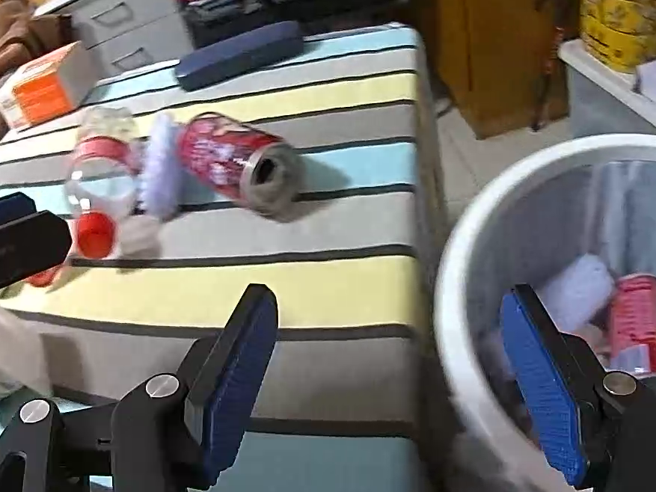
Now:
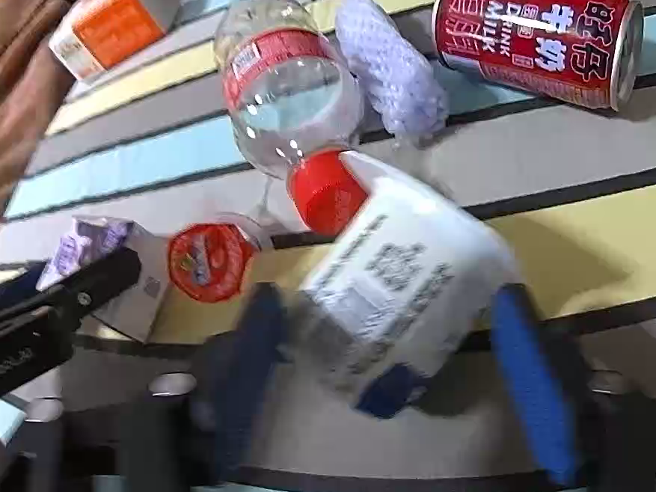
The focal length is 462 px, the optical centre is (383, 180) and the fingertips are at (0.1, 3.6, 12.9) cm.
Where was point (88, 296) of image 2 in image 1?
out of view
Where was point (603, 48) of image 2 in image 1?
[239, 174]
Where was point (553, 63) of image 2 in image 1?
[219, 180]
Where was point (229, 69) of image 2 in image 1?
[74, 154]
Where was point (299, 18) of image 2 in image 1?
[125, 126]
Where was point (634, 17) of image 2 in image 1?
[274, 155]
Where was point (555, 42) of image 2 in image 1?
[220, 167]
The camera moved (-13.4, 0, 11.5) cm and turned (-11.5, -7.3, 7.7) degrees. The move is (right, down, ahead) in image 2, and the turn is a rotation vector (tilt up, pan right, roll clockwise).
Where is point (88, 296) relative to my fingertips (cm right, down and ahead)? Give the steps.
Same point in image 1: out of view, so can't triangulate
Depth by eye ≈ 15.3 cm
Right of the camera ≈ -11.8 cm
Down from the camera ≈ 4.6 cm
From the fingertips = (right, down, depth) − fingertips = (-11.8, 4.6, 15.3) − (0.1, 3.6, 12.9) = (-11.9, 1.0, 2.4) cm
Would the fingertips close on that exact spot? no
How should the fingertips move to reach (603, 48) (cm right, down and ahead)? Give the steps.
Same point in image 1: (239, 174)
Lens distortion: too large to triangulate
Depth by eye ≈ 15.0 cm
Right of the camera ≈ 8.0 cm
Down from the camera ≈ -4.8 cm
From the fingertips = (right, down, depth) − fingertips = (8.0, -4.8, 15.0) − (0.1, 3.6, 12.9) = (7.9, -8.4, 2.1) cm
Would the fingertips close on that exact spot? no
